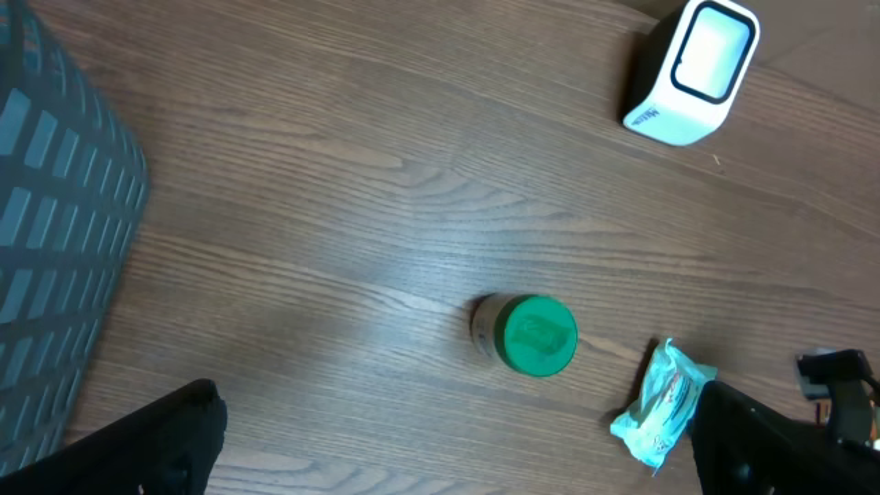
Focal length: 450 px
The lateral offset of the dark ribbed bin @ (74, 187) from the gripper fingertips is 0.209 meters left.
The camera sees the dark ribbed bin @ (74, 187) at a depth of 0.251 meters.
